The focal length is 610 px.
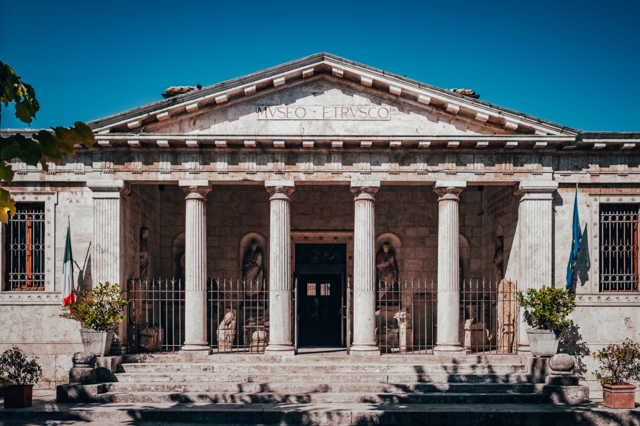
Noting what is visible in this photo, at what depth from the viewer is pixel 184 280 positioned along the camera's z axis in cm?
1988

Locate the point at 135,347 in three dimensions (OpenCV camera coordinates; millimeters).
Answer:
(-5055, 3698, 16688)

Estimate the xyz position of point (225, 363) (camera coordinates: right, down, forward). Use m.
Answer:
(-2.40, 3.83, 15.41)

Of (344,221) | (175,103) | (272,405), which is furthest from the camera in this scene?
(344,221)

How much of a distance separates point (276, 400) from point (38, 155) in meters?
9.50

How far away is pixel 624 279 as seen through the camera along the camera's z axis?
1662cm

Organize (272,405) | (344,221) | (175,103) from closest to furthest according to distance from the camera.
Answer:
(272,405) < (175,103) < (344,221)

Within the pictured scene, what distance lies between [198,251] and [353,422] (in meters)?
6.35

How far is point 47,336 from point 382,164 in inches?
394

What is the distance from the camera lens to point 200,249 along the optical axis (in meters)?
16.2

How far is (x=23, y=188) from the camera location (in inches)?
649

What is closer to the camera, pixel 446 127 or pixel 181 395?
pixel 181 395

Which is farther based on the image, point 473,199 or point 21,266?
point 473,199

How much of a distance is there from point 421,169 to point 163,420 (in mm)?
8912

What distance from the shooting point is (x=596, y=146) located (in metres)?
16.3

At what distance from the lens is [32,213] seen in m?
16.6

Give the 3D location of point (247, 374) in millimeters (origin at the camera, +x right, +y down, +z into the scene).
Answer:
(-1785, 3962, 14906)

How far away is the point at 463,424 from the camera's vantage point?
12.5m

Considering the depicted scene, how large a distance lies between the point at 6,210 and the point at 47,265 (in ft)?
38.9

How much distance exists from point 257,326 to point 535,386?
7.50 meters

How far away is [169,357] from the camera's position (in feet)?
51.4

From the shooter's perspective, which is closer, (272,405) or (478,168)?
(272,405)

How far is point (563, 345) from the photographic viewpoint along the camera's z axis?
1620 cm
